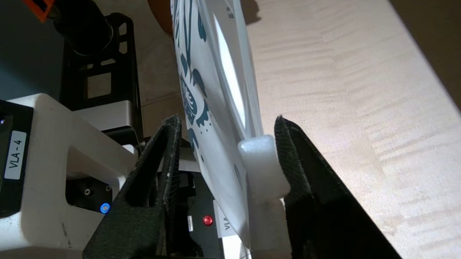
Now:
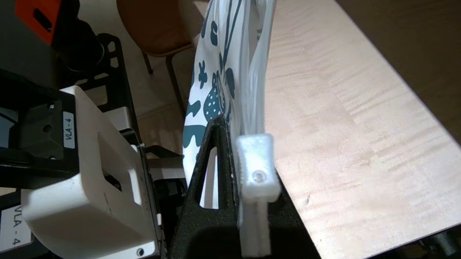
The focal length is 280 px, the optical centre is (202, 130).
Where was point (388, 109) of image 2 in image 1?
[435, 159]
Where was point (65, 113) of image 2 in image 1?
[14, 133]
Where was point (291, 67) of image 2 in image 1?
[312, 85]
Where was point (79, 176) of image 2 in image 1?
[19, 215]
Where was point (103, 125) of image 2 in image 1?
[78, 133]
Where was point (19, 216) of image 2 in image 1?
hidden
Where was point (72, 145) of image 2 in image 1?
[16, 175]
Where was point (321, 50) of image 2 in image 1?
[354, 65]
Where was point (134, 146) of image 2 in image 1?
[128, 146]
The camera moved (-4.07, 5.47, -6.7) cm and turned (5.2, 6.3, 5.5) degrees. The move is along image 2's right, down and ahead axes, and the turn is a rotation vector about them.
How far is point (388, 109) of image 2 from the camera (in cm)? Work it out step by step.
Same point in image 1: (435, 159)
Lens distortion: too large to triangulate
Depth ≈ 32.3 cm
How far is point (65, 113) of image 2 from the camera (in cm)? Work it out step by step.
Same point in image 1: (14, 133)
Lens distortion: small
With the camera's turn undone = (14, 133) rotated by (-5.2, -6.3, -5.5) degrees = (-34, 181)
Parallax in x = -34 − 65 = -99 px
Pixels from centre = -34 − 202 = -236 px
Depth = (focal length × move right − pixels from centre × move ahead) ÷ parallax = (280 × (-4.07) − (-236) × (-6.7)) ÷ (-99) = (-1139.6 − 1581.2) ÷ (-99) = -2720.8 ÷ (-99) = 27.5 cm
